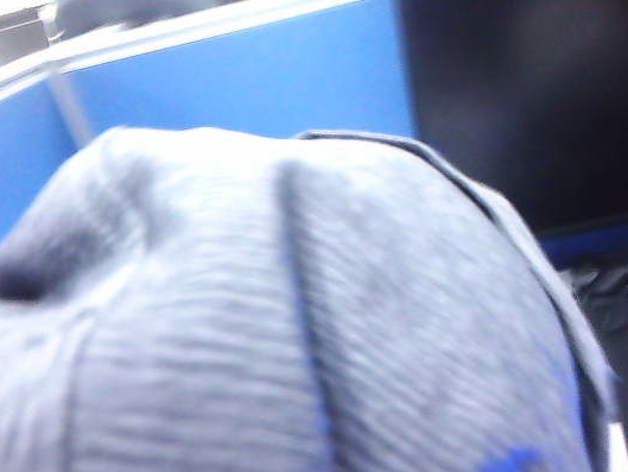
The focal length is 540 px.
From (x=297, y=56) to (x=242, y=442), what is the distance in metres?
0.548

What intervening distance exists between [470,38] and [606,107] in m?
0.132

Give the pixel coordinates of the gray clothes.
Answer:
[304,360]

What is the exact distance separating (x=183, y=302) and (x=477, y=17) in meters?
0.401

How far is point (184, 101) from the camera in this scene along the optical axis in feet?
1.948

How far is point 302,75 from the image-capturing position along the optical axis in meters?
0.579

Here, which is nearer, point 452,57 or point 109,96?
point 452,57

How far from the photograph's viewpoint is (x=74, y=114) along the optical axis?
59.8 centimetres

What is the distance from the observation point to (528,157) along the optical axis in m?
0.465

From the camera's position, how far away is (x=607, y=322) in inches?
20.17

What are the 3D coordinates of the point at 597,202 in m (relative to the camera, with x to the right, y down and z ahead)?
(0.264, -0.031, 0.493)

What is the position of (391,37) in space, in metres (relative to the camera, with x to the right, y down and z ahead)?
(0.081, -0.209, 0.560)

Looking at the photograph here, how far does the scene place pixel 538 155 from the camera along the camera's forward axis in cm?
46.4

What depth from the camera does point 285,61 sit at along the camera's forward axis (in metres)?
0.573

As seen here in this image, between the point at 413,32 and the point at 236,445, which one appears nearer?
the point at 236,445

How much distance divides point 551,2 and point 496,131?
0.105 metres

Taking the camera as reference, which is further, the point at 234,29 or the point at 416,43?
the point at 234,29

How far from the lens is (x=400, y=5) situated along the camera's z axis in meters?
0.409
